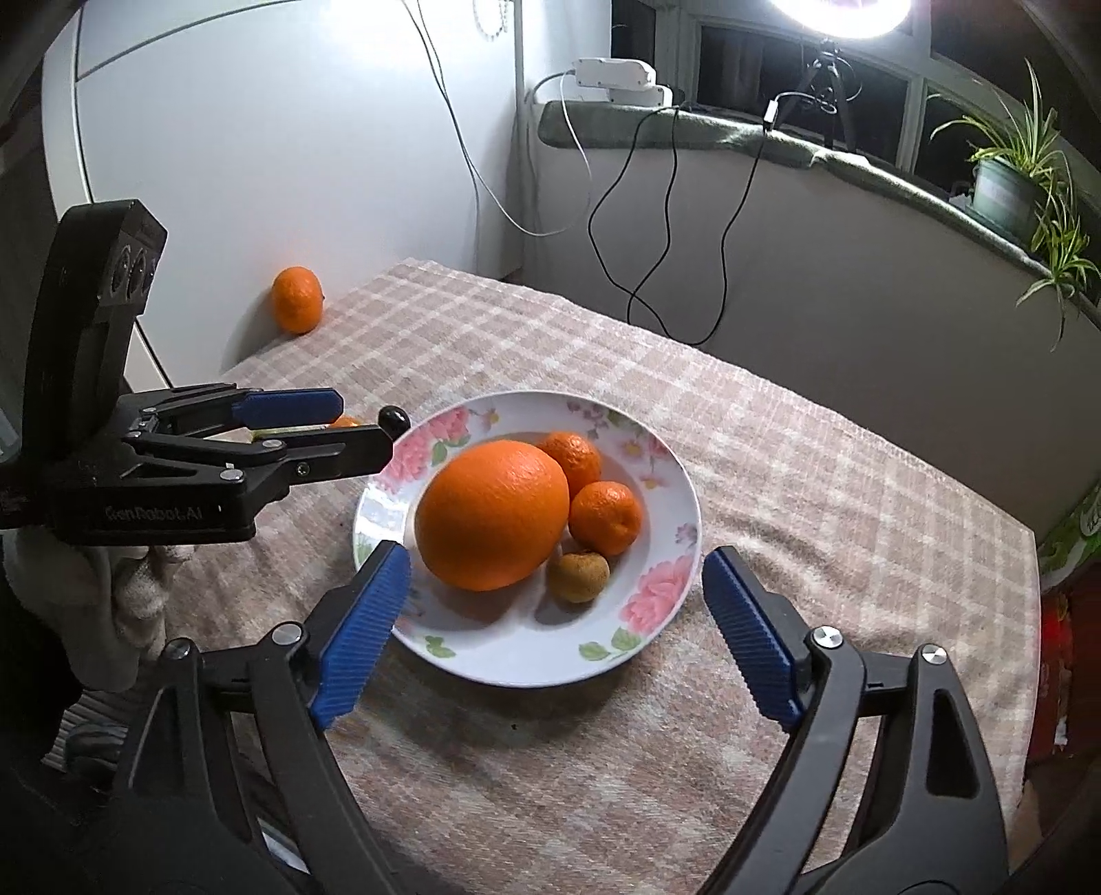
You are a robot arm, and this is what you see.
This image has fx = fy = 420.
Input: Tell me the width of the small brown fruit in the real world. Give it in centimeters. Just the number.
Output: 2.9
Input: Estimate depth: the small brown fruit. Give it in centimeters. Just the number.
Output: 18.7
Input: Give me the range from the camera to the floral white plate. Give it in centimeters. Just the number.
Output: 16.3
